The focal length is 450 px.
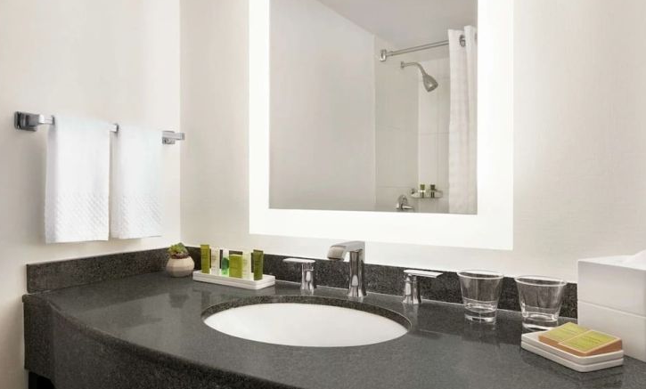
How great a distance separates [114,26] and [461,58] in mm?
1123

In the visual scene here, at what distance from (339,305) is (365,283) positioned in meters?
0.11

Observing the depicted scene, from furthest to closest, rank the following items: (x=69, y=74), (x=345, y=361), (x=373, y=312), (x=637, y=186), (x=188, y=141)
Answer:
(x=188, y=141) → (x=69, y=74) → (x=373, y=312) → (x=637, y=186) → (x=345, y=361)

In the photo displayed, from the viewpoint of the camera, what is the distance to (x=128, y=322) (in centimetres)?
100

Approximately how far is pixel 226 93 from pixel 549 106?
1048 mm

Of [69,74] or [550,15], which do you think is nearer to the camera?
[550,15]

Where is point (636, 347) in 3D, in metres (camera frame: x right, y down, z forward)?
(0.52, 0.26, 0.76)

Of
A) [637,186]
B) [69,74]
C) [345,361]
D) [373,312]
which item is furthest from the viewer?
[69,74]

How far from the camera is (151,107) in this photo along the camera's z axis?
1.64m

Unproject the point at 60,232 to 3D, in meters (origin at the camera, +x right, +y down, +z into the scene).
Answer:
(-0.73, 0.11, 1.25)

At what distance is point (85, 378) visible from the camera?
99 cm

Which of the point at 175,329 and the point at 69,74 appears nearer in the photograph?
the point at 175,329

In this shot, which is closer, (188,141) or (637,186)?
(637,186)

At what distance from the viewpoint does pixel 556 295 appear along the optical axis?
3.07 ft

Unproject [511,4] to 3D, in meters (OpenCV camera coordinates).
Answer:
(0.45, -0.46, 1.10)

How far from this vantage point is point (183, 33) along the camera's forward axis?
174 cm

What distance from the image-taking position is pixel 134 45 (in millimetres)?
1579

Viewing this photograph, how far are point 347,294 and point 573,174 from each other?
0.63 metres

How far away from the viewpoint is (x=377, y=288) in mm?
1269

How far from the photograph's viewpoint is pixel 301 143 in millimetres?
1536

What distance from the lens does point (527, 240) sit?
1.07 m

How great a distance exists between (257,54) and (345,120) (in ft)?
1.33

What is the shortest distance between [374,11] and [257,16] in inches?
17.1
